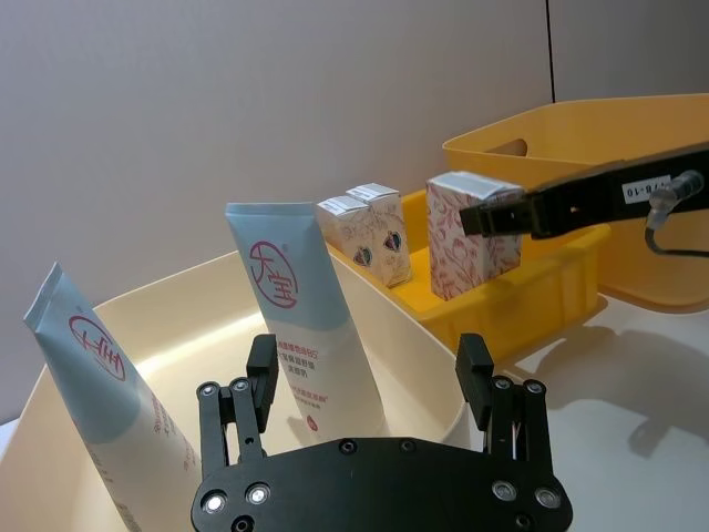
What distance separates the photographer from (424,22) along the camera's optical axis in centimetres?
47.3

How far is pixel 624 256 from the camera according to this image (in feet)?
1.107

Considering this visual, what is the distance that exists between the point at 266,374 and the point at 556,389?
22.0 centimetres

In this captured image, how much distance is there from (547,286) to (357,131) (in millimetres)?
270

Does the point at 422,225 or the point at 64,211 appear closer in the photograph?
the point at 64,211

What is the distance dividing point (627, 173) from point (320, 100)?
331mm

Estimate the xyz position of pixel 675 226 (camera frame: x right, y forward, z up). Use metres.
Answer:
(0.222, 0.297, 0.028)

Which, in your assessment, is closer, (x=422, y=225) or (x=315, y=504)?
(x=315, y=504)

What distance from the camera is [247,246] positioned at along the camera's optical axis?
9.10 inches

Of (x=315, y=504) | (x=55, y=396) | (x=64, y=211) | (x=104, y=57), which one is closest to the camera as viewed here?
(x=315, y=504)

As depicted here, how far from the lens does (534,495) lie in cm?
10.8

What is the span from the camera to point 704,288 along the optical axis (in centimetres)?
31.6

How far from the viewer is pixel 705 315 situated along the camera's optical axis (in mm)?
321

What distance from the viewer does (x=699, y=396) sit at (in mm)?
264

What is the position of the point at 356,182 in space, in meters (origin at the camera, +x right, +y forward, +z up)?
(0.003, 0.500, 0.098)

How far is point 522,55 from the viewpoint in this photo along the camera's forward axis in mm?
532

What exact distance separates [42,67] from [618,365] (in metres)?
0.505

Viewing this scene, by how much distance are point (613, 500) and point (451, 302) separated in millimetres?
136

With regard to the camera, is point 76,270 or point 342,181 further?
point 342,181

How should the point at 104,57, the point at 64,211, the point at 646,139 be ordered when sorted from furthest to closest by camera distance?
1. the point at 646,139
2. the point at 64,211
3. the point at 104,57

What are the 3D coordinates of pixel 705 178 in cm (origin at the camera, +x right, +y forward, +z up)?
(14.7, 18.0, 3.7)

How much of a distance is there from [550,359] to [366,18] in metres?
0.373

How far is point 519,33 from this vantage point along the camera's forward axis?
1.710 feet
